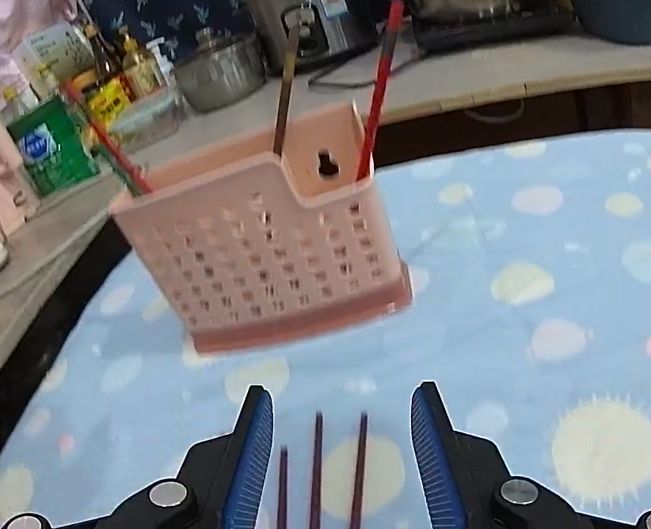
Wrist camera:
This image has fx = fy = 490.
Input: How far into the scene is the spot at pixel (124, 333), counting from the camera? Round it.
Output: 47 centimeters, roughly.
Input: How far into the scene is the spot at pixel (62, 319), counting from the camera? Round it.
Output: 59 centimeters, roughly.
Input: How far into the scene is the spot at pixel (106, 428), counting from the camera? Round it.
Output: 36 centimeters, roughly.
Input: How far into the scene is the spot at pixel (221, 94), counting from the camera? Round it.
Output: 90 centimeters, roughly.
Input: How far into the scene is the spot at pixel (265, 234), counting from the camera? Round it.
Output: 33 centimeters, roughly.
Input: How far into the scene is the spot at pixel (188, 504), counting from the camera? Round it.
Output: 7 centimeters, roughly.
